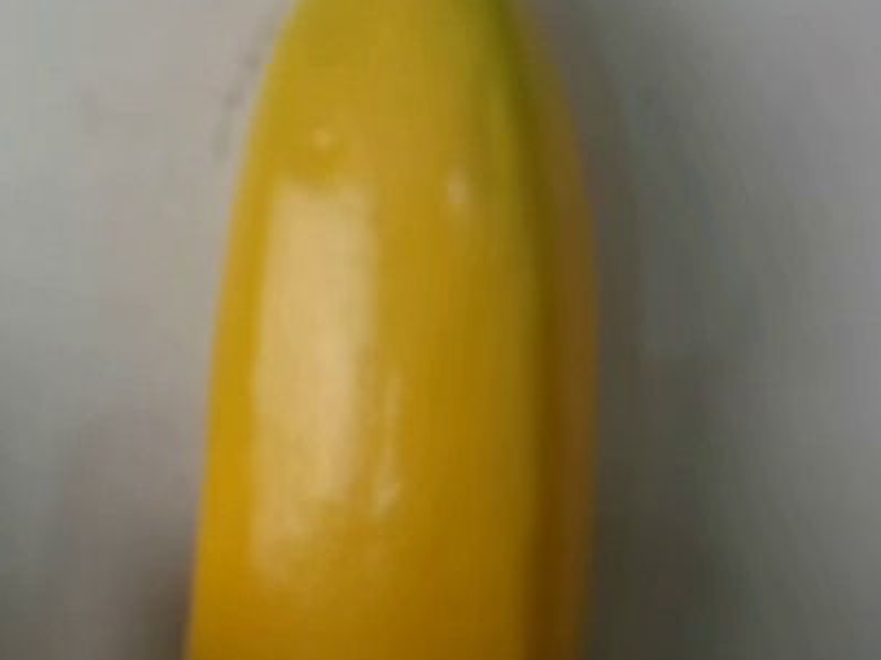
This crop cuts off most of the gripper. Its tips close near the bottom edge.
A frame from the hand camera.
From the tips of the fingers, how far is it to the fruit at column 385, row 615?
0.014m

